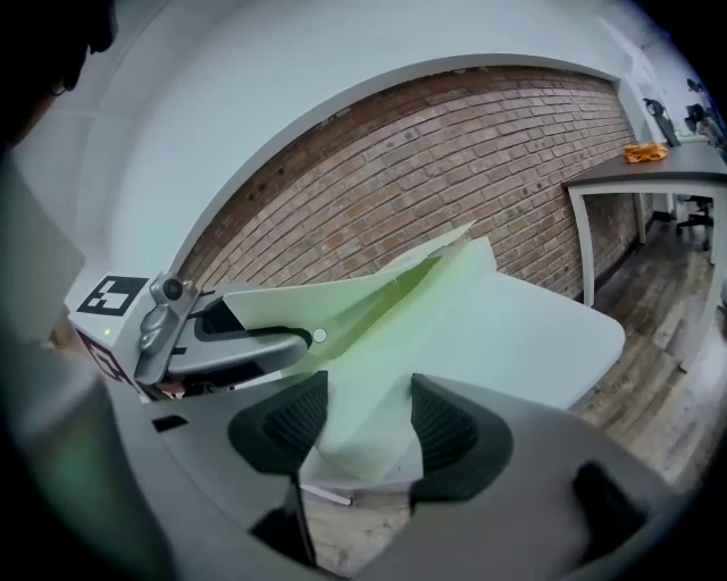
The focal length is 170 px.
[request] Give me the range from the camera to the spot at pixel [283, 268]. Measure in mm.
[reply] 770 millimeters
[request] If I'm looking through this camera, how far away is the spot at pixel [252, 238] (mm)?
[reply] 736 millimeters
[request] quick check: the spot at pixel [471, 168] or the spot at pixel [253, 255] closer to cam?
[reply] The spot at pixel [471, 168]
[request] The spot at pixel [253, 255] to the spot at pixel [222, 178], how far (mm)?
[reply] 391 millimeters
[request] Estimate the camera's range to the spot at pixel [504, 240]. Measure in mm.
[reply] 640 millimeters
[request] Camera-to-spot at pixel [297, 178] range (mm)?
[reply] 637 millimeters
[request] What's the range from the camera to the spot at pixel [222, 178] (mm)?
[reply] 523 millimeters
